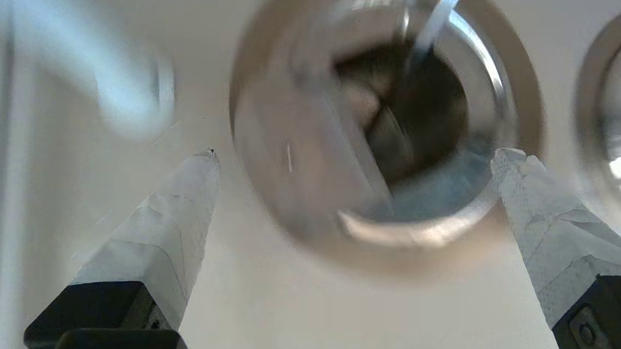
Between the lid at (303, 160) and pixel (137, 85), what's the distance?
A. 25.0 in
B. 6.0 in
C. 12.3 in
B
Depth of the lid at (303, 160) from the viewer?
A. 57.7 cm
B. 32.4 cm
B
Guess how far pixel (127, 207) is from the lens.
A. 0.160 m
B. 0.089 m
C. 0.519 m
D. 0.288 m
D
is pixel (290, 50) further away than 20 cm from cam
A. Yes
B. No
A
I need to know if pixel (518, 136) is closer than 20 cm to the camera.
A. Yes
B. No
B
